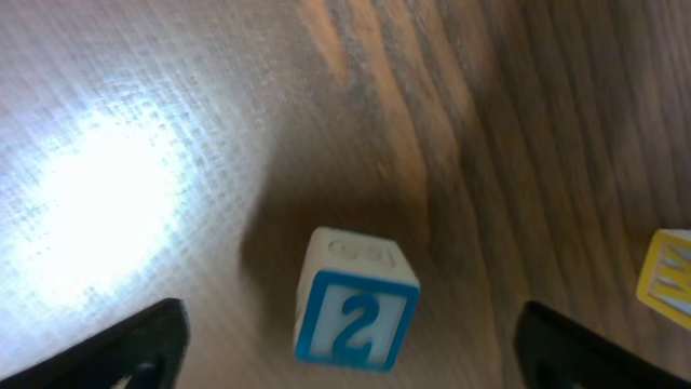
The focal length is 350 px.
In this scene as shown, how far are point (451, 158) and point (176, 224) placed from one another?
0.093m

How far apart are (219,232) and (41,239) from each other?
5.6cm

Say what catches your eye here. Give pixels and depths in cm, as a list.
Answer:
- yellow block (668,275): 13.0 cm

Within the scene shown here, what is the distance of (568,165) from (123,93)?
146 millimetres

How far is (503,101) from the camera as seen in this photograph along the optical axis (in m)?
0.114

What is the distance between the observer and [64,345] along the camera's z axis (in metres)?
0.122

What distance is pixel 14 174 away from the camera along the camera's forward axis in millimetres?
105

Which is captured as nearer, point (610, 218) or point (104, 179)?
point (104, 179)

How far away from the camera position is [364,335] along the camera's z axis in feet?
0.314

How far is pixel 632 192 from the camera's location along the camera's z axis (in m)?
0.128

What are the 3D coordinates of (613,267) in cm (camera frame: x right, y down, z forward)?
(10.4, 2.8, 13.6)

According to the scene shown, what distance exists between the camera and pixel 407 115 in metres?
0.112

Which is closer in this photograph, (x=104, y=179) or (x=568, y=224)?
(x=104, y=179)

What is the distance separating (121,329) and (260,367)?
71mm

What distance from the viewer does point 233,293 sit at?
4.83 inches

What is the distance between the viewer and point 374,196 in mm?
118

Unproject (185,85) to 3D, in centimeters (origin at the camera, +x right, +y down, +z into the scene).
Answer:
(-4.8, -3.2, 10.3)

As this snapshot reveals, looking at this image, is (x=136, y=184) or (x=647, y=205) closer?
(x=136, y=184)
